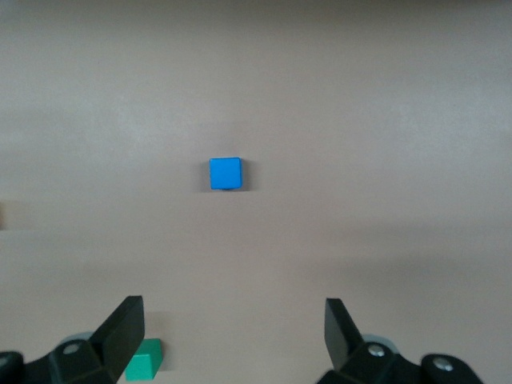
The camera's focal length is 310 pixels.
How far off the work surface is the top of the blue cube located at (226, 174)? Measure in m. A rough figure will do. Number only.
0.05
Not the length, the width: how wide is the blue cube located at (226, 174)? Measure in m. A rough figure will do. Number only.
0.05
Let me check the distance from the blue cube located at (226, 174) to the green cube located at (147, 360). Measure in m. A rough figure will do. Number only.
0.35
